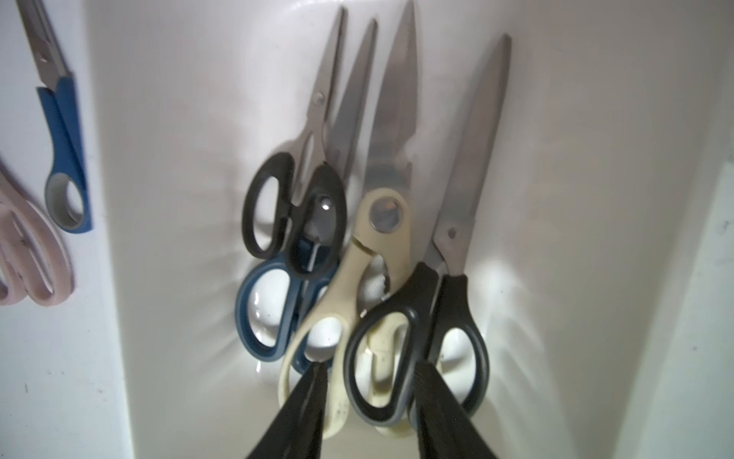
The tool-frame vertical offset from the gripper line to the black handle at (279,166) comes out to 56mm up.
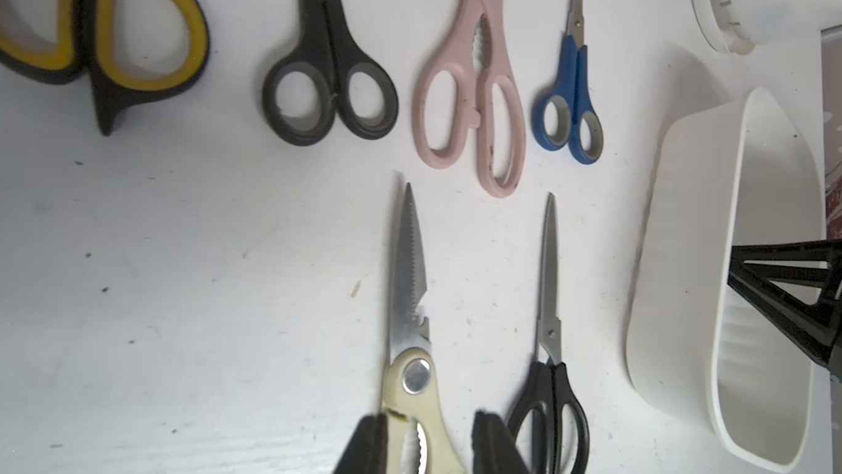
The tool-frame vertical offset from the gripper line to the blue-handled scissors at (569,92) comes out to 19mm up.
